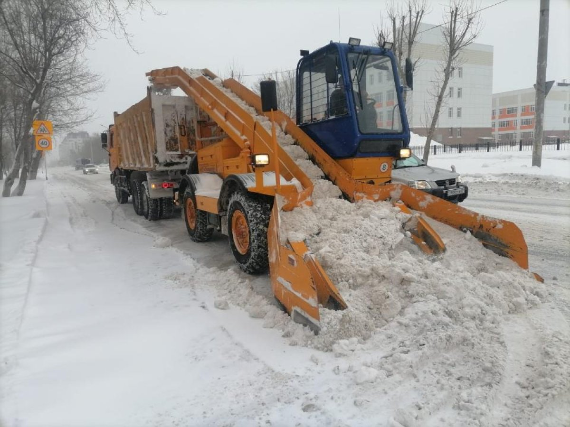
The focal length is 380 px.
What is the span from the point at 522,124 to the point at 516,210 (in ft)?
225

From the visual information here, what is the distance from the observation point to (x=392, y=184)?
4766 mm

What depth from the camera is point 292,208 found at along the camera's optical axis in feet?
14.8

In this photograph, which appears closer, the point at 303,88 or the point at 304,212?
the point at 304,212

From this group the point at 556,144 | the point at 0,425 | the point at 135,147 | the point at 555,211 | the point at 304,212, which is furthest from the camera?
the point at 556,144

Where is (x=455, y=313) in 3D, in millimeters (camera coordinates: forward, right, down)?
(3109, 1396, 821)

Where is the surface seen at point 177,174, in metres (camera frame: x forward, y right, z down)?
(9.36, -2.64, -0.96)

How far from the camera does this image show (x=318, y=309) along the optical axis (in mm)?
3188

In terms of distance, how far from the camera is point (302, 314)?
3.38 meters

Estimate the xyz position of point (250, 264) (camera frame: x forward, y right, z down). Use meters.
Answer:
(4.82, -0.44, 0.65)

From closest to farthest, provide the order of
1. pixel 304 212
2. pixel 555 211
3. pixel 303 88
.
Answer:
pixel 304 212 → pixel 303 88 → pixel 555 211

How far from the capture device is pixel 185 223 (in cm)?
790

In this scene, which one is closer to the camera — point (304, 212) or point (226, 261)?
point (304, 212)

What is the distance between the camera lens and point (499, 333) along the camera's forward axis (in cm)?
302

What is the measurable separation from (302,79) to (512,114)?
7492cm

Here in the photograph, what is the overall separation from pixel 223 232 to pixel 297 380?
338 cm

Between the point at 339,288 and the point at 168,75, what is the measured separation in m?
7.04

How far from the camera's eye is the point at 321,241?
400cm

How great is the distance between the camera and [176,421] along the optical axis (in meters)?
2.41

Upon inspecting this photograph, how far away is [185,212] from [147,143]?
8.01ft

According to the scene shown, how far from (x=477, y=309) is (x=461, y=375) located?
752mm

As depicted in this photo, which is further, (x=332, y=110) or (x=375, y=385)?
(x=332, y=110)

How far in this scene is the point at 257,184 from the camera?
186 inches
